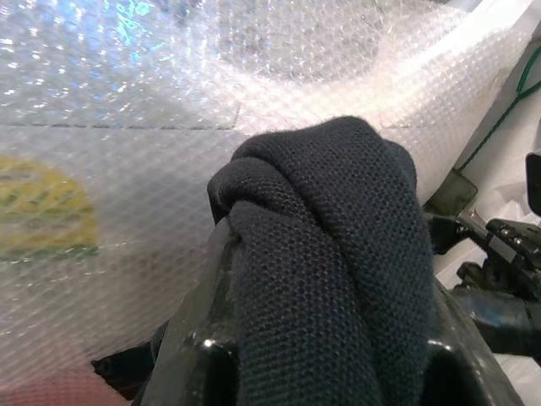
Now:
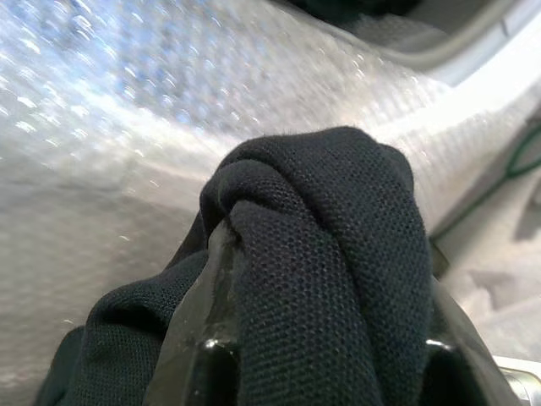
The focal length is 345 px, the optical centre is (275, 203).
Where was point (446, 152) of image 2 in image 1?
[470, 71]
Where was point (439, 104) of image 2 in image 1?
[459, 29]
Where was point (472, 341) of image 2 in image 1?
on the gripper
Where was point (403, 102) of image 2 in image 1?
[431, 31]
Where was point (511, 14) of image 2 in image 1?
out of view
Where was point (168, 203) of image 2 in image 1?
hidden
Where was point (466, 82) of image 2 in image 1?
[479, 5]
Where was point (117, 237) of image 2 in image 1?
hidden
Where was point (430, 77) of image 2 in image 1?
[450, 6]
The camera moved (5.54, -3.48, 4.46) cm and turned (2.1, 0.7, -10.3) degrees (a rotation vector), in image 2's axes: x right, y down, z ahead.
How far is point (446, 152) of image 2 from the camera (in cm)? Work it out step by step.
Match in image 1: (470, 71)
Lens distortion: small
Without the rotation = (470, 71) rotated by (-2.1, -0.7, 10.3) degrees = (481, 122)
Parallax in x = 481 − 446 = 35 px
Pixels from centre = 481 − 275 = 206 px
Depth = (focal length × move right − pixels from centre × move ahead) ÷ parallax = (345 × 5.54 − 206 × 4.46) ÷ 35 = (1911.3 − 918.76) ÷ 35 = 992.54 ÷ 35 = 28.4 cm
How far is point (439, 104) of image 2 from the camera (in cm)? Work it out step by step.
Match in image 1: (459, 29)
Lens distortion: small
Without the rotation = (459, 29) rotated by (-2.1, -0.7, 10.3) degrees = (477, 80)
Parallax in x = 477 − 439 = 38 px
Pixels from centre = 477 − 275 = 202 px
Depth = (focal length × move right − pixels from centre × move ahead) ÷ parallax = (345 × 5.54 − 202 × 4.46) ÷ 38 = (1911.3 − 900.92) ÷ 38 = 1010.38 ÷ 38 = 26.6 cm
